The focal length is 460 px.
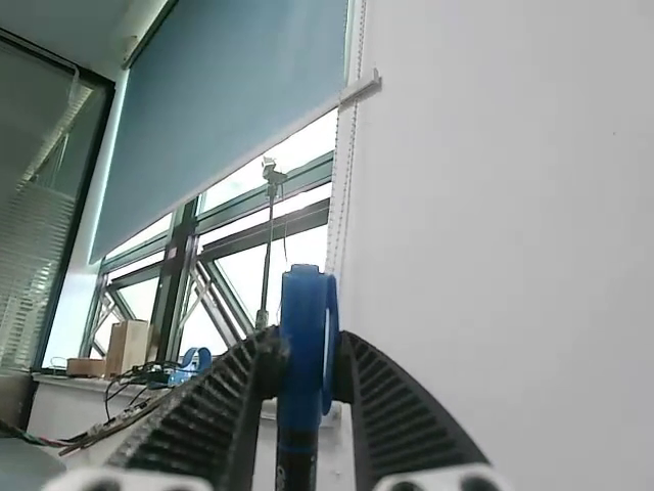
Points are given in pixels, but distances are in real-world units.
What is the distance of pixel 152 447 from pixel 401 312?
1.856 ft

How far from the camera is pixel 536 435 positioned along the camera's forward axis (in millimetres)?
461

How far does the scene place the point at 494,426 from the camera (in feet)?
1.623

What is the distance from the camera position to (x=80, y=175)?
8.020 feet

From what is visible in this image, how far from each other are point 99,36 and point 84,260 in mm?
1164

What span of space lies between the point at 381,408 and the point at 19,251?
2627mm

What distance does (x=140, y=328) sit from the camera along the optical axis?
5.050ft

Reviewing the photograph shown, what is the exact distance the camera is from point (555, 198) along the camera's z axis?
508 millimetres

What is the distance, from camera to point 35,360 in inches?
85.44

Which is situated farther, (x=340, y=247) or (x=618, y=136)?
(x=340, y=247)

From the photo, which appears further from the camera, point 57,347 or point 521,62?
point 57,347

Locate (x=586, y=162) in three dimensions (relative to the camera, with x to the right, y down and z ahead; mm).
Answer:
(266, -90, 493)

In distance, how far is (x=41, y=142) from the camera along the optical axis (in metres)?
2.360

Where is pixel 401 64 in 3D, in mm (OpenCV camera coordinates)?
(107, -297, 759)

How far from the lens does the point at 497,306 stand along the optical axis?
528 mm

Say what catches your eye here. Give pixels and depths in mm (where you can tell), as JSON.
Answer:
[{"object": "window", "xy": [236, 257]}, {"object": "white wall", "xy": [511, 205], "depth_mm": 545}, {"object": "pen", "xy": [301, 380], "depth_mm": 124}]

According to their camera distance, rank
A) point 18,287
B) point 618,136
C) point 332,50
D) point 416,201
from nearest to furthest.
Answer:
point 618,136, point 416,201, point 332,50, point 18,287

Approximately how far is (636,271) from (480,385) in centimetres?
19.7
